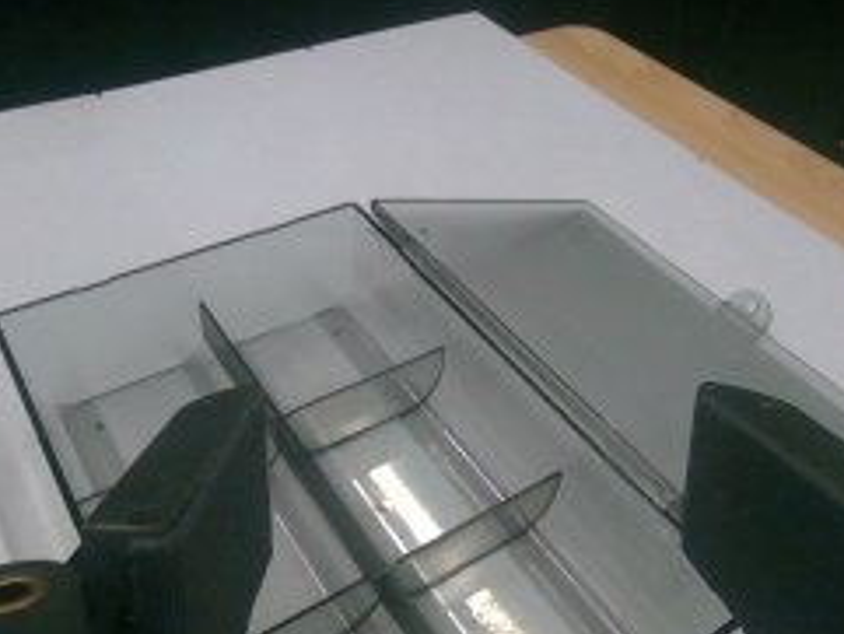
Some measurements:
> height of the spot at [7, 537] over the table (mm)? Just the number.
0
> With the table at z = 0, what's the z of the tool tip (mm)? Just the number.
112
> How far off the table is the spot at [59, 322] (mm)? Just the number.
37
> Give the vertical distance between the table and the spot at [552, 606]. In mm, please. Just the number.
0
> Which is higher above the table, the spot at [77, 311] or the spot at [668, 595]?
spot at [77, 311]
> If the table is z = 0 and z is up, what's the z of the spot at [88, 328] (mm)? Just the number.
31
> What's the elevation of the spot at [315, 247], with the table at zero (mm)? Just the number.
34
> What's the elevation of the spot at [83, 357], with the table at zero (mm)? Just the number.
21
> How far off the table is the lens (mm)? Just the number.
198
